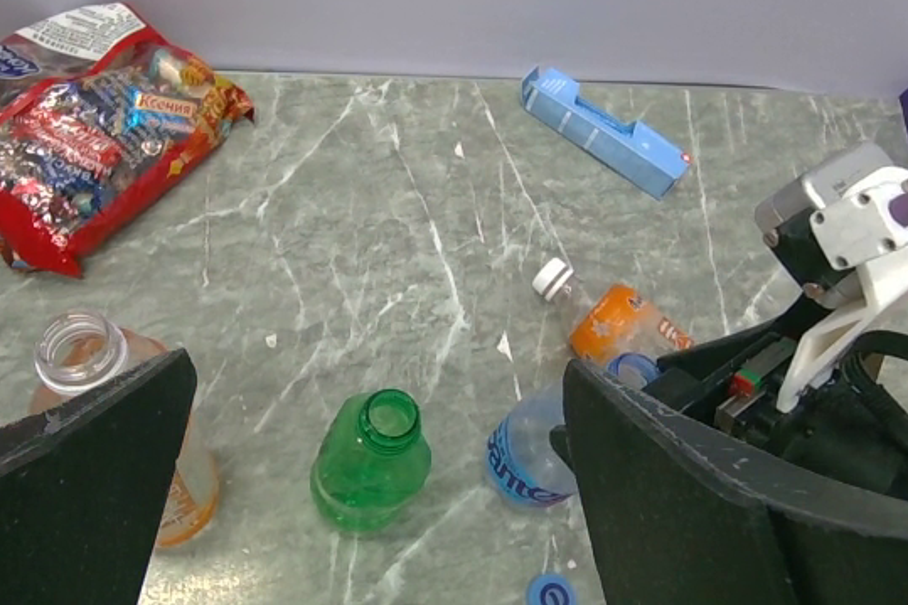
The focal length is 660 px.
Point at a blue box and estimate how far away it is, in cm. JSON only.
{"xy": [602, 128], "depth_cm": 60.7}
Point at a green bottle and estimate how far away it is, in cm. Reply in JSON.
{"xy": [371, 467], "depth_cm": 31.7}
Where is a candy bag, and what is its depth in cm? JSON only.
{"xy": [59, 120], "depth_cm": 47.0}
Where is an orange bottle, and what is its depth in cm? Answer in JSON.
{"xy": [81, 361], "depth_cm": 23.6}
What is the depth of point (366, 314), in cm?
50.4
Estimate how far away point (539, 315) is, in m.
0.531
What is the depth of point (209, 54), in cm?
60.1
